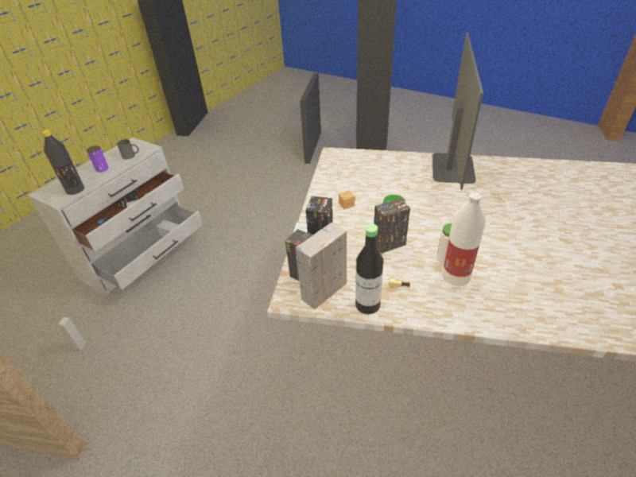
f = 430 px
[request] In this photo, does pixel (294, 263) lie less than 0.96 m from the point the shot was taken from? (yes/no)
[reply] No.
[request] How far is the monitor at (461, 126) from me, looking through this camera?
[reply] Close to 1.65 m.
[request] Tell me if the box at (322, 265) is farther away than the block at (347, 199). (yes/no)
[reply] No.
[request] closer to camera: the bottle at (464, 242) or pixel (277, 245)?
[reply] The closer one is the bottle at (464, 242).
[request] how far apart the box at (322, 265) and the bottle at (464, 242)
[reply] They're about 0.41 m apart.
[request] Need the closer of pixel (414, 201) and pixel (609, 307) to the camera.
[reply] Pixel (609, 307), it seems.
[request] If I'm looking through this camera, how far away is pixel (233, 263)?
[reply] It's 2.54 m away.
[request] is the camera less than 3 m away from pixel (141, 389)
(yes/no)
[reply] Yes.
